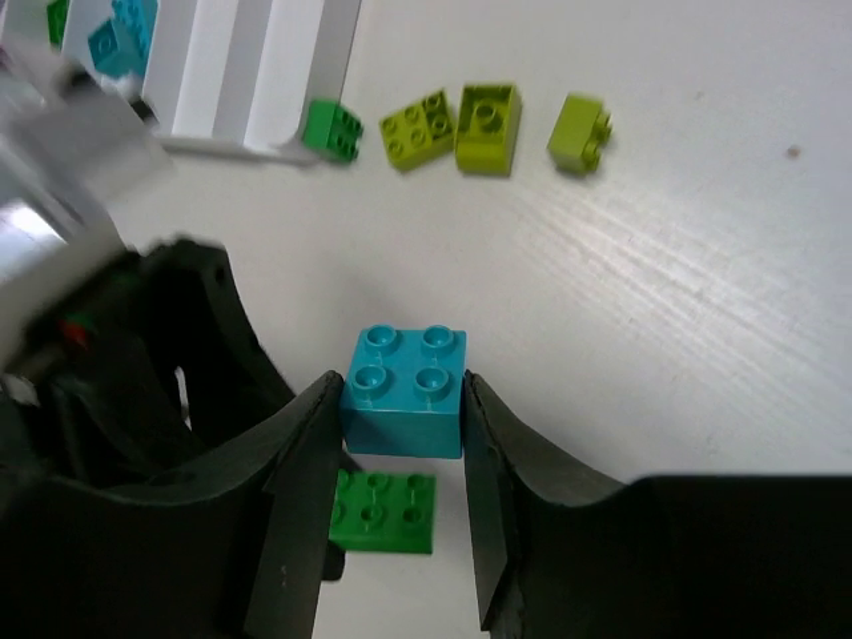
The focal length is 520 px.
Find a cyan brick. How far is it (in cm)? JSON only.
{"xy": [401, 400], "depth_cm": 13.3}
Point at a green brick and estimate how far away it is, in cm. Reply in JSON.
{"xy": [382, 513], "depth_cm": 18.3}
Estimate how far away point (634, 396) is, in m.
0.284
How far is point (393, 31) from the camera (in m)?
0.354
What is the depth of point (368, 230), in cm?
35.5
